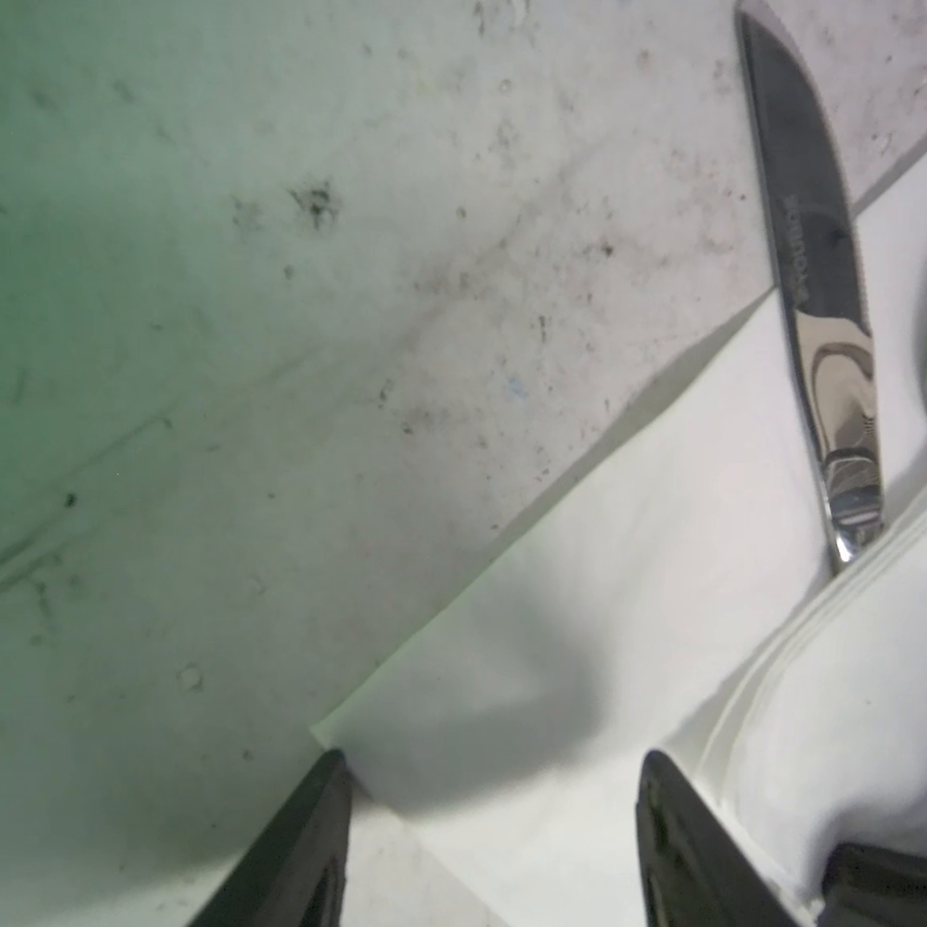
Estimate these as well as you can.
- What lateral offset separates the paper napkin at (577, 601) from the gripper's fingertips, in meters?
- 0.016 m to the right.
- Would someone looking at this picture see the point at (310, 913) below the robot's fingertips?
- Yes.
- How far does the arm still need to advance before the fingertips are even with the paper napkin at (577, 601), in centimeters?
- Approx. 2.2 cm.
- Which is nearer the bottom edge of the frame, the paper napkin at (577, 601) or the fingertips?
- The fingertips.
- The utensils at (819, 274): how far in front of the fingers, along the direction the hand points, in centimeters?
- Approx. 4.9 cm.
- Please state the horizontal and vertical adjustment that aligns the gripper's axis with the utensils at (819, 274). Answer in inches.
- 2.5 in to the right and 2.9 in up.
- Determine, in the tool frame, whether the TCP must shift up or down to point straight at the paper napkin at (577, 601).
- Up.
